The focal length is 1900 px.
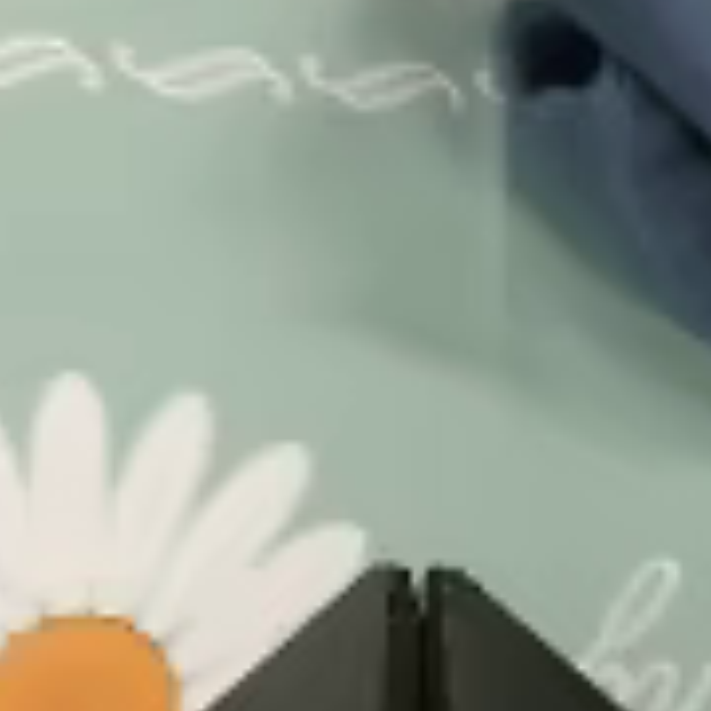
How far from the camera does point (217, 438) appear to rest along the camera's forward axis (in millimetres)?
337

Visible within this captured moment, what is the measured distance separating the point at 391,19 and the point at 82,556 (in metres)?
0.113

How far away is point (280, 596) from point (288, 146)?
81 millimetres

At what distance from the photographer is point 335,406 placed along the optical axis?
34.6 cm

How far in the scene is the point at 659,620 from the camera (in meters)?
0.374

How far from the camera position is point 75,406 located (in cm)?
32.6

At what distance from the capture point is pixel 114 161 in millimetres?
330

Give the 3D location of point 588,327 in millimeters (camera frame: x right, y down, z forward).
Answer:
(45, -5, 368)

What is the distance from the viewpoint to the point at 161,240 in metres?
0.333

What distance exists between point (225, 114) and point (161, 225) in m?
0.023

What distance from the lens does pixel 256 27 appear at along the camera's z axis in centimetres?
34.0

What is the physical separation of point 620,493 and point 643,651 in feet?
0.104

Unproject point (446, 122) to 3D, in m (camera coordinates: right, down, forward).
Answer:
(0.017, -0.044, 0.355)

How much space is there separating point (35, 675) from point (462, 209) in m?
0.115

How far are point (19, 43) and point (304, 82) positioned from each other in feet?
0.170

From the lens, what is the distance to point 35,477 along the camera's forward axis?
324mm

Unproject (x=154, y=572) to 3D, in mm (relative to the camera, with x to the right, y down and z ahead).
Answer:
(-35, 38, 332)

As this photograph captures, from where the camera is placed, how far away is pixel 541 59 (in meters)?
0.364
